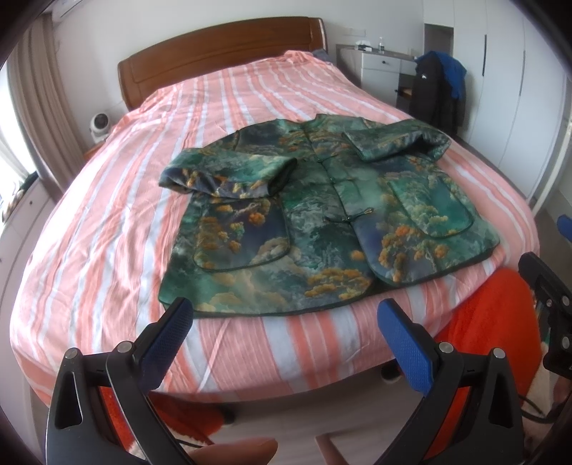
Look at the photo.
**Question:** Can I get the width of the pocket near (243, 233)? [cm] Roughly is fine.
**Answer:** Approx. 14 centimetres

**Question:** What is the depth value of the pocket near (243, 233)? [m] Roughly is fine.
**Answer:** Approx. 0.31 metres

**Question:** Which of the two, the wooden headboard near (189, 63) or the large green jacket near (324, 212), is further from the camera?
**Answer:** The wooden headboard

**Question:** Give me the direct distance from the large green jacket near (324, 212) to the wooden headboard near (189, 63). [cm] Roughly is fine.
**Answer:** Approx. 187 centimetres

